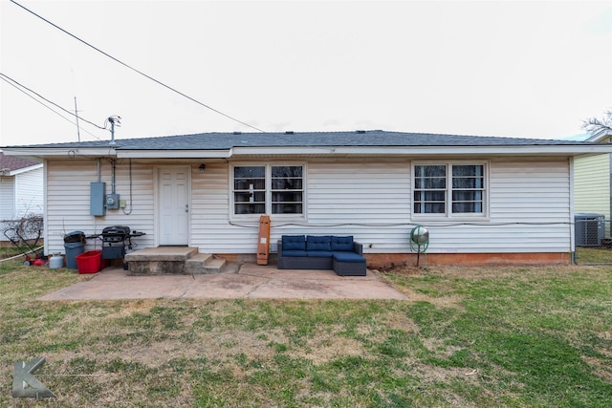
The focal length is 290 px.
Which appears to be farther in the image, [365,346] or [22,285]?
[22,285]

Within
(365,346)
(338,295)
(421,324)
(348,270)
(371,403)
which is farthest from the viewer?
(348,270)

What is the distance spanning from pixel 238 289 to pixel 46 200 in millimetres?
5773

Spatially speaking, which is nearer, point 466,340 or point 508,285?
point 466,340

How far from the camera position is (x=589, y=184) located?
38.9ft

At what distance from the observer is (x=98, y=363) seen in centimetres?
264

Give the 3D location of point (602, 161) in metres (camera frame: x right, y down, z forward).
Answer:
(11.75, -1.67, 11.28)

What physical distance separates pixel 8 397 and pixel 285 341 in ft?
7.33

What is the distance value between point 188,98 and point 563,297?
12398 millimetres

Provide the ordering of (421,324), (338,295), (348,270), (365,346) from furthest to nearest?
(348,270) → (338,295) → (421,324) → (365,346)

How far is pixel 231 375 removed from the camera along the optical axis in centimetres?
246

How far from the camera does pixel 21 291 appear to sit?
485cm

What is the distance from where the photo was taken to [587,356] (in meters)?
2.80

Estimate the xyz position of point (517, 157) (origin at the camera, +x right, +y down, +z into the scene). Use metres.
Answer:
(5.27, -1.16, 7.09)

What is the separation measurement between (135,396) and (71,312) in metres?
2.57

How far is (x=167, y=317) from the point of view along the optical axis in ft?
12.3

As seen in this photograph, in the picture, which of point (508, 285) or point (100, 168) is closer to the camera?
point (508, 285)

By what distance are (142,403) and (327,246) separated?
5.06 m

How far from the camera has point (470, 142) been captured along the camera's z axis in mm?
6758

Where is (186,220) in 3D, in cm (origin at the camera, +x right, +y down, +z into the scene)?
(-302, 41, 723)

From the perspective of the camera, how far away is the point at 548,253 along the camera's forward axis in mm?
7234

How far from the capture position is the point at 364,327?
3486 millimetres

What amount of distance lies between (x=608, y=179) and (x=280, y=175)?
1297 centimetres
